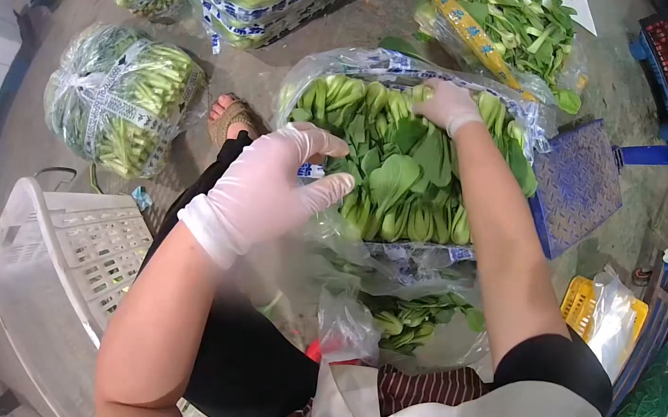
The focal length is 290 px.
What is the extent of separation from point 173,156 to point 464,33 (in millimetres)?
759

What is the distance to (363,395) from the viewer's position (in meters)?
0.281

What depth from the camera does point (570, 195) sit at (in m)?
0.591

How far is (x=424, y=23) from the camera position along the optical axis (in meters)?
0.570

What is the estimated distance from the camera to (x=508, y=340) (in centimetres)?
22.3

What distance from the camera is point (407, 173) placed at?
1.627ft

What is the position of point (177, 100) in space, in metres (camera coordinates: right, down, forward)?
(-0.354, -0.250, 0.554)

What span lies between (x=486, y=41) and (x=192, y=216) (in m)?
0.681

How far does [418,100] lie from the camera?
48.2 centimetres

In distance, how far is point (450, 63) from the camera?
2.057 feet

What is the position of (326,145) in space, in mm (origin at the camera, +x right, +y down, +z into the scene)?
(-7, -57, 257)

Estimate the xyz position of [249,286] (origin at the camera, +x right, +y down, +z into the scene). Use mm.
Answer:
(-206, 188, 664)

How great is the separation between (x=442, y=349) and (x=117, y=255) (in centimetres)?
73.1

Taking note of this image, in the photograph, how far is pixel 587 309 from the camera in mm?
585

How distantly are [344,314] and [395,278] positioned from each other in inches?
9.77

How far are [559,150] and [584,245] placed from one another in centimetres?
38.2

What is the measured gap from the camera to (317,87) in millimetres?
475

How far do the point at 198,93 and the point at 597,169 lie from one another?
3.638 ft
